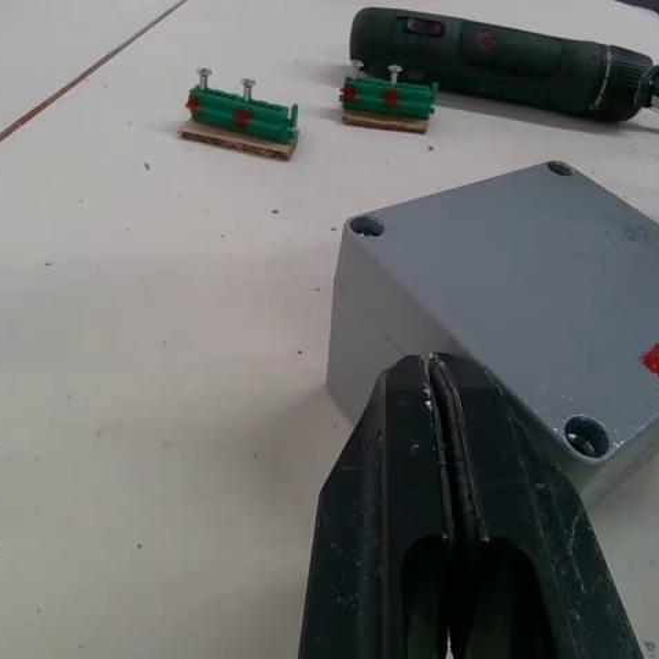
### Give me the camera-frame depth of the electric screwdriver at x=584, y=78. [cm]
Around 29.2cm.

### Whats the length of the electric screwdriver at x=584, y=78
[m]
0.158m.

